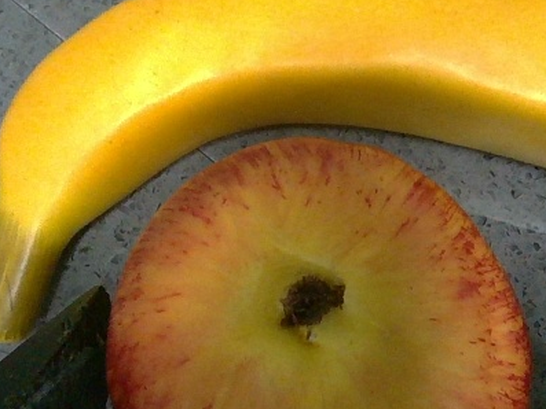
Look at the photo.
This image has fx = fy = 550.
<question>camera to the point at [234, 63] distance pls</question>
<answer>Around 122 mm.</answer>
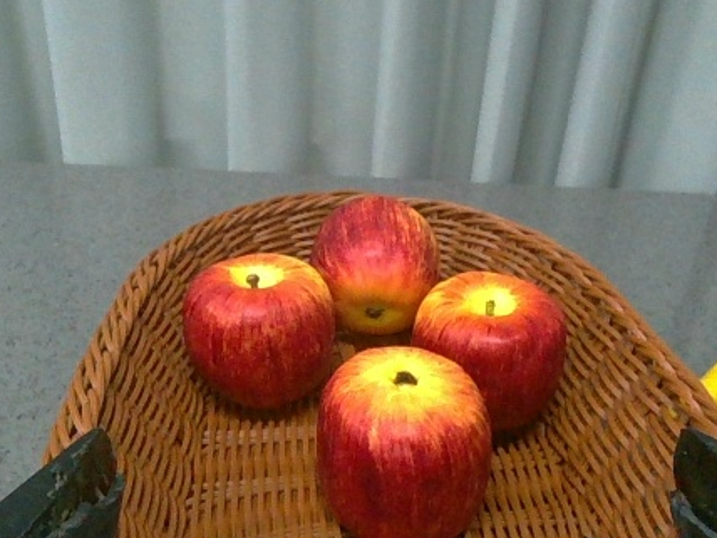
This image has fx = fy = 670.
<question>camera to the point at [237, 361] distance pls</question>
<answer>Around 285 mm.</answer>
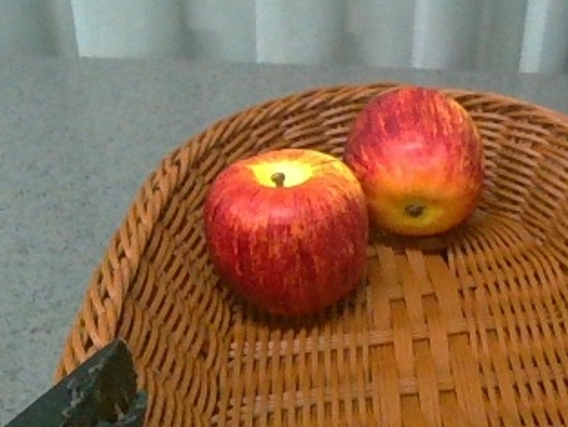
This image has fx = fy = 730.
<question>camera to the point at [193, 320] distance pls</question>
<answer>Around 306 mm.</answer>
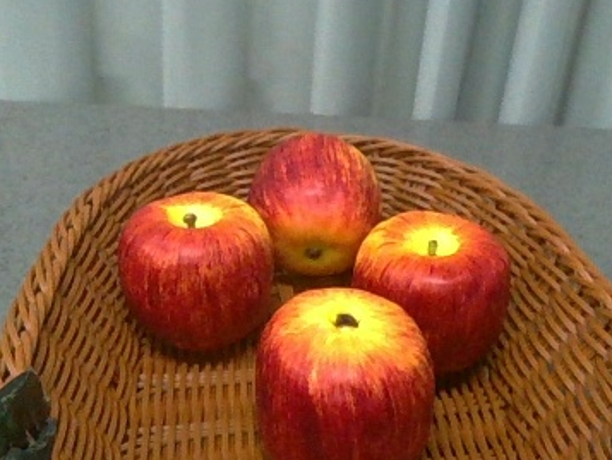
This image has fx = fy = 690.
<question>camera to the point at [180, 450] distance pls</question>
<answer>Around 268 mm.</answer>
